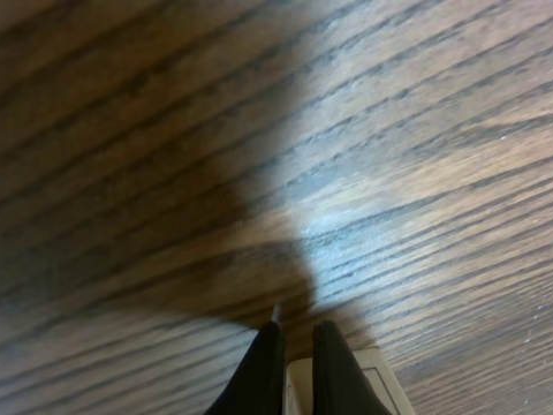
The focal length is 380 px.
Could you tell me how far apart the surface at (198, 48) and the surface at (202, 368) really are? About 8.2 centimeters.
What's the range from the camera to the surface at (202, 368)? Its depth is about 10.4 centimeters.
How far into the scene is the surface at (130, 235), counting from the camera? 8.3 centimeters.
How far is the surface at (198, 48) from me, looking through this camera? I'd estimate 6.9 centimeters.
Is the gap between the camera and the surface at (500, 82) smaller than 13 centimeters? Yes.
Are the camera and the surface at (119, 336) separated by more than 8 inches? No.
